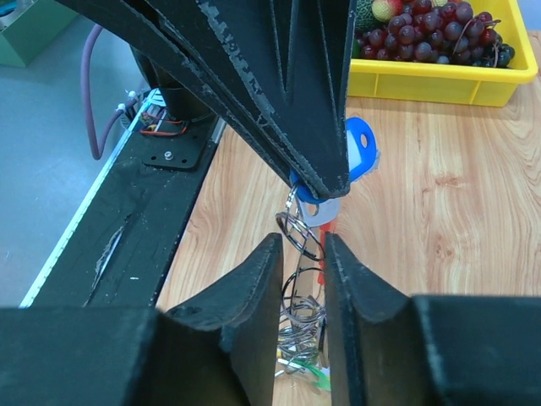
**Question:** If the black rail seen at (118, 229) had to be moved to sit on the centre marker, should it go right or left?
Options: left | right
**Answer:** right

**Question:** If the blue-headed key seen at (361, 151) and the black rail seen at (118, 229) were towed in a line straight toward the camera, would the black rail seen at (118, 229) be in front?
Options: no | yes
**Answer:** no

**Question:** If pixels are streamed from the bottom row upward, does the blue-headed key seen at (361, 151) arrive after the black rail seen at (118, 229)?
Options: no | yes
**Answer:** yes

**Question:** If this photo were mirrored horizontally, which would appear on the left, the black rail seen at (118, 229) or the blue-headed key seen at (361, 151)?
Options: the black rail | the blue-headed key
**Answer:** the blue-headed key

